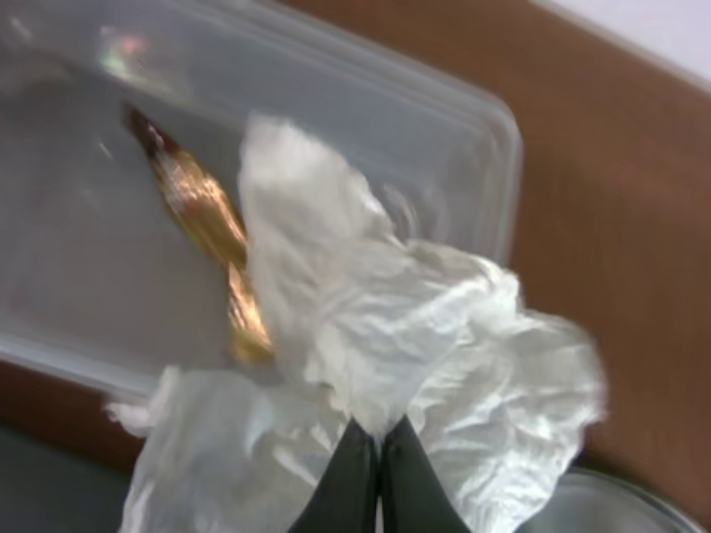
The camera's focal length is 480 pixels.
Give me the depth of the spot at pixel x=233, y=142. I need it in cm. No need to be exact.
33 centimetres
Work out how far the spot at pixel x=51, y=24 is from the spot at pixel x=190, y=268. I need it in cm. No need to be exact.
17 centimetres
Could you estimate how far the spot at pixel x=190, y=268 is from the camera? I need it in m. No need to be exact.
0.30 metres
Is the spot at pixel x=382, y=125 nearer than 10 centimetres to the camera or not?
no
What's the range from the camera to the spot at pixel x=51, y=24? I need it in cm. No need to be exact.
30 centimetres
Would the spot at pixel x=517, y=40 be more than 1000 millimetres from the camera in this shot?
no
